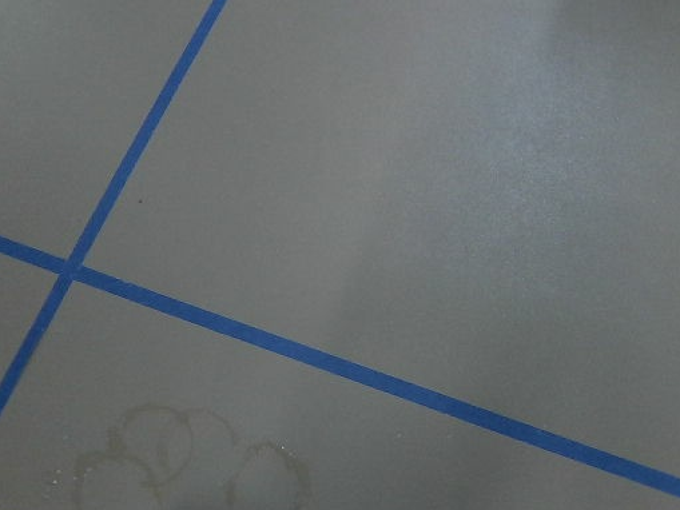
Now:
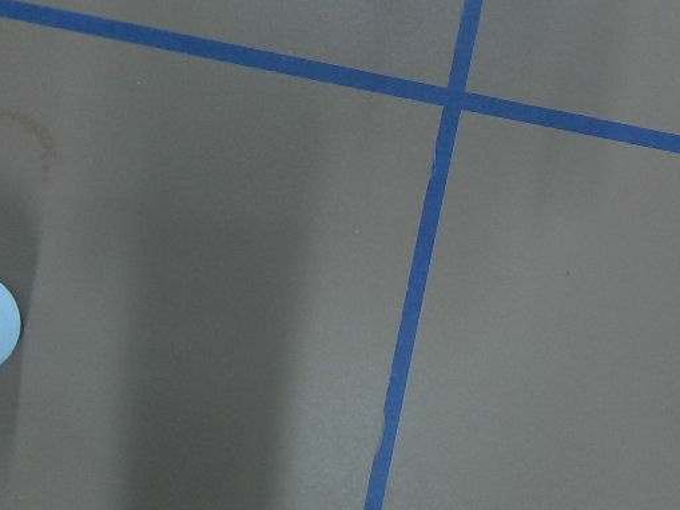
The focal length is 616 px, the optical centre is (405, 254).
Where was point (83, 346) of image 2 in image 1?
out of view
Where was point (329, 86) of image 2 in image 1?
[579, 465]
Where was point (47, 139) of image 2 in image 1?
[304, 478]
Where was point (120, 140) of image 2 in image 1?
[373, 490]
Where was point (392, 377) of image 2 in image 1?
out of view
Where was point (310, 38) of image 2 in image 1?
[565, 416]
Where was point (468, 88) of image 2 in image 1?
out of view
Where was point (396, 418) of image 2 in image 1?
out of view
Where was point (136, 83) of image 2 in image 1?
[397, 436]
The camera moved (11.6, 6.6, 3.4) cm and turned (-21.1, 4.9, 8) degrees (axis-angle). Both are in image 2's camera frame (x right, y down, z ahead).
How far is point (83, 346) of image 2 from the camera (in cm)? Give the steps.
Match in image 1: out of view, so can't triangulate
Depth by eye ≈ 34.3 cm
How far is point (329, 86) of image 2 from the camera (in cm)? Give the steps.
Match in image 1: (579, 465)
Lens distortion: small
Corrected for the turn = (579, 465) rotated by (21.1, -4.9, -8) degrees = (527, 209)
Parallax in x = 527 − 329 = 198 px
Pixels from centre = 527 − 405 = 122 px
Depth = (focal length × move right − pixels from centre × move ahead) ÷ parallax = (616 × 11.6 − 122 × 3.4) ÷ 198 = (7145.6 − 414.8) ÷ 198 = 6730.8 ÷ 198 = 34.0 cm
